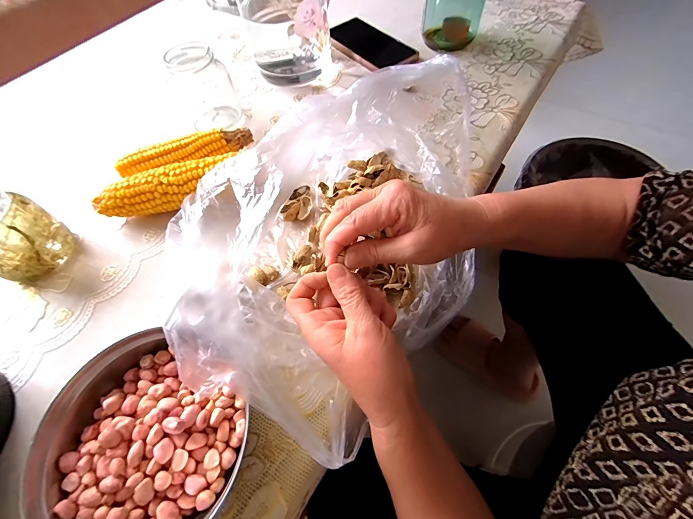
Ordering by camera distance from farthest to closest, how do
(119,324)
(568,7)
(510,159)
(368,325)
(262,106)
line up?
(510,159)
(568,7)
(262,106)
(119,324)
(368,325)

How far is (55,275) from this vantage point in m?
0.338

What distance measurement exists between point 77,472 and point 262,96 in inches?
18.90

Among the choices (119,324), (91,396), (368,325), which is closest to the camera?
(368,325)

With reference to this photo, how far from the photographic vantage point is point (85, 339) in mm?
296

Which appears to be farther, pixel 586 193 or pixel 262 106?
pixel 262 106

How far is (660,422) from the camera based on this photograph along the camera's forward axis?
0.678 ft

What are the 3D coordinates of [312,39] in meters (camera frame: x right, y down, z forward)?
(-0.049, -0.311, 0.448)

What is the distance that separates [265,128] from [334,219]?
0.277 metres

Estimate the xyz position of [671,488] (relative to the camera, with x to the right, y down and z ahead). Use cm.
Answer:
(17.3, 12.2, 16.9)

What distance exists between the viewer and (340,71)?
509mm

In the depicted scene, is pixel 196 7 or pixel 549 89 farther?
pixel 549 89

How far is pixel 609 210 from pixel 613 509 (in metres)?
0.219

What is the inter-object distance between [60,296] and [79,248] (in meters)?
0.061

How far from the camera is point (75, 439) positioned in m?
0.234

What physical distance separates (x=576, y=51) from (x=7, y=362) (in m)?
1.060

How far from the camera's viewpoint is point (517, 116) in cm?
42.6

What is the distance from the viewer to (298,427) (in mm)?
209

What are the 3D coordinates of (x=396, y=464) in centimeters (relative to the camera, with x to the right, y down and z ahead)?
(3.4, 14.0, 21.7)

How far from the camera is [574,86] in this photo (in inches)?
50.04

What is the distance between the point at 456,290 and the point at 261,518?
9.32 inches

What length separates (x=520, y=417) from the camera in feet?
2.131
